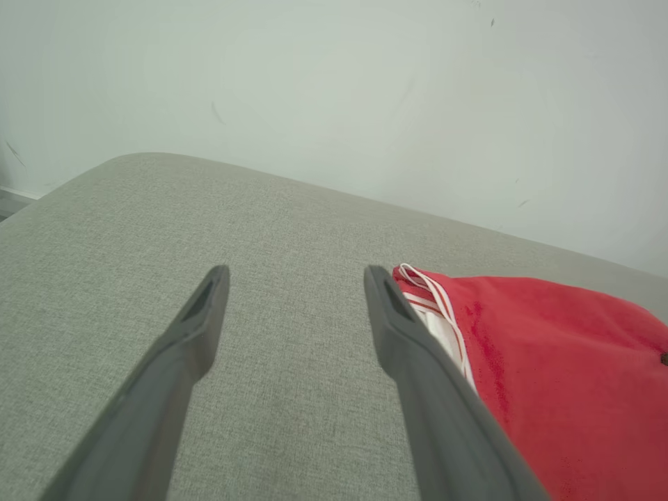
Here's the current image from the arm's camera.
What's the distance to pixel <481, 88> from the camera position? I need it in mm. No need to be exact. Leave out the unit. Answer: 525
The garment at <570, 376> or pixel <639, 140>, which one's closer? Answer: garment at <570, 376>
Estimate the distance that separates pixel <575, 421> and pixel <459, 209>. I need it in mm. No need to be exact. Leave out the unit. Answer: 463
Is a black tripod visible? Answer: No.
